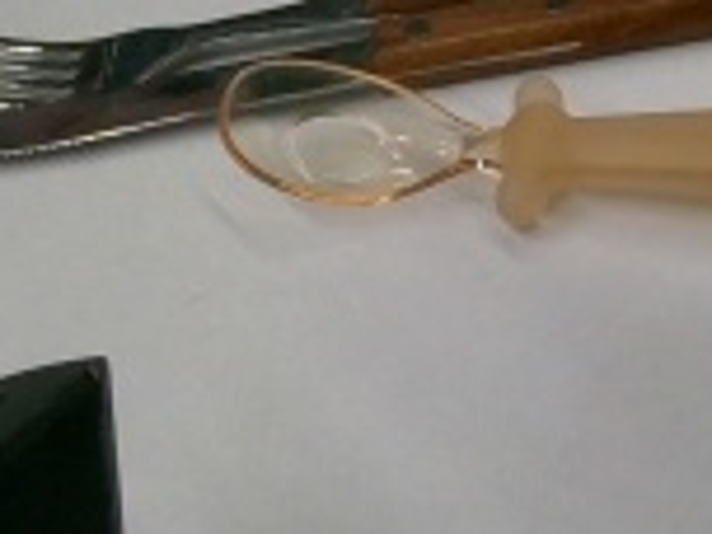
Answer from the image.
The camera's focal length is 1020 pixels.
Looking through the camera, the point at x=662, y=259 is about 159 mm away.
Looking through the camera, the point at x=302, y=241 is about 181 mm away.
Looking through the camera, the point at x=133, y=339 is about 176 mm away.
Looking through the camera, the point at x=662, y=53 is about 191 mm away.
Looking through the camera, the point at x=325, y=508 is about 144 mm away.
Looking through the camera, the point at x=559, y=433 is about 143 mm away.
Seen from the camera, the point at x=297, y=428 lies at a depth of 155 mm.
